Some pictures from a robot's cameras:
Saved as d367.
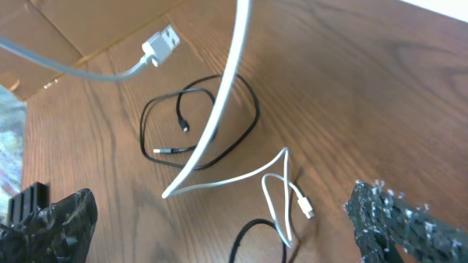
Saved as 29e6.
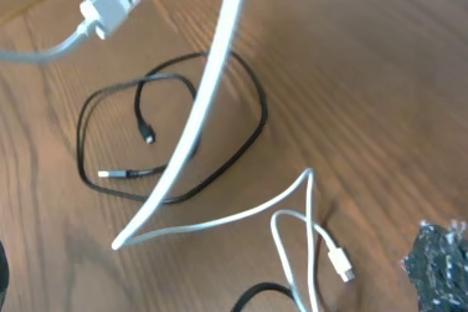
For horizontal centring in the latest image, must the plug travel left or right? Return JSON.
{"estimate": "right"}
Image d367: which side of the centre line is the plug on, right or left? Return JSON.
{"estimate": "left"}
